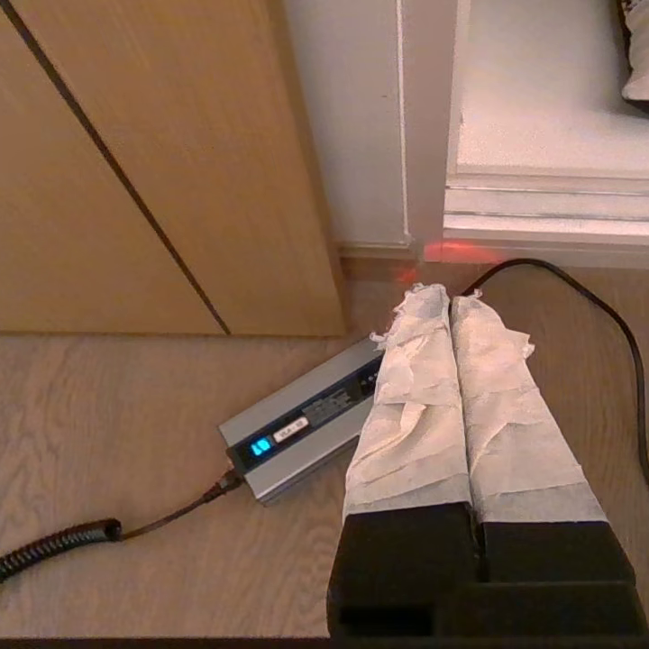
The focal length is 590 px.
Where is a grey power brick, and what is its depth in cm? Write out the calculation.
Position in the image: (300, 434)
Endpoints: (290, 383), (333, 452)
Apparent span = sqrt((333 - 290)^2 + (452 - 383)^2) = 81 px
Actual span ≈ 10.0 cm
Depth = focal length * actual span / apparent span = 590 * 10.0 / 81 = 72.8 cm
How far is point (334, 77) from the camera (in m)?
0.551
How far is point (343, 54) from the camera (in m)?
0.529
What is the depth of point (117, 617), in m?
0.668
